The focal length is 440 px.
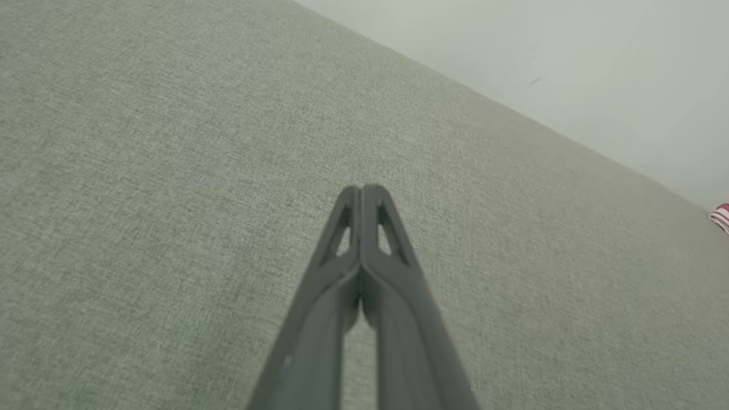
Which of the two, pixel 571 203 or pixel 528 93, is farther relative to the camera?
pixel 528 93

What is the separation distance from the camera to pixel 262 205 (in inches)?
8.03

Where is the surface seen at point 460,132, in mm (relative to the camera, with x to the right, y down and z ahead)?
(77, -59, 343)

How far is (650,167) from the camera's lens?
2.309ft

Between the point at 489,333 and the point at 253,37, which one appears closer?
the point at 489,333

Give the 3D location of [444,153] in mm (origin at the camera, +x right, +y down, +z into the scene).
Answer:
(57, -37, 304)

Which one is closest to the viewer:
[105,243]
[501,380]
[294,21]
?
[105,243]

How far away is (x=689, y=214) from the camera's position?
48.9 cm

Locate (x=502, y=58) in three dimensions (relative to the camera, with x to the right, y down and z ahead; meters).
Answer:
(0.199, -0.211, 0.608)

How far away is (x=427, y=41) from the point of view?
0.599 meters

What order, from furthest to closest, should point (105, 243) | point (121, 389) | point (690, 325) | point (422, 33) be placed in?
point (422, 33)
point (690, 325)
point (105, 243)
point (121, 389)

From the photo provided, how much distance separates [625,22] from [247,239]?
0.612 meters

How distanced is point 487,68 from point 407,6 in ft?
0.485

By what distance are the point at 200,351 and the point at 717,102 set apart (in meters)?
0.784

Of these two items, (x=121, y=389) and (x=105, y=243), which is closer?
(x=121, y=389)

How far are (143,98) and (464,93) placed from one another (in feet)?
1.016

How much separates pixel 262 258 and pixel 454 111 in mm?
244

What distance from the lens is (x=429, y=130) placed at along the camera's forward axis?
0.320 meters

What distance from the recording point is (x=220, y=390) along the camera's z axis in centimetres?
15.2

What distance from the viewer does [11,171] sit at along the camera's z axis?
0.535 feet

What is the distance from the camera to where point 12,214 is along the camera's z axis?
15.3cm

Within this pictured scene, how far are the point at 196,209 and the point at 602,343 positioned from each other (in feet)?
0.759

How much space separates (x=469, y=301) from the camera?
0.223 meters
